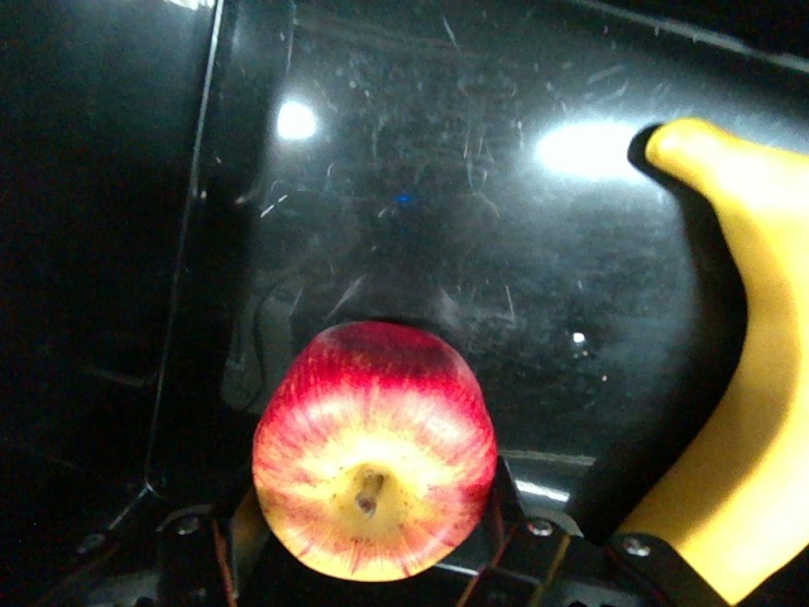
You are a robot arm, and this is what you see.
Q1. To widen the gap between the apple and the banana by moving only the apple, should it be shoved right or left in the image?
A1. Left.

Q2. To tow the banana toward the nearer side edge of the picture, do you pull it left?
A2. No.

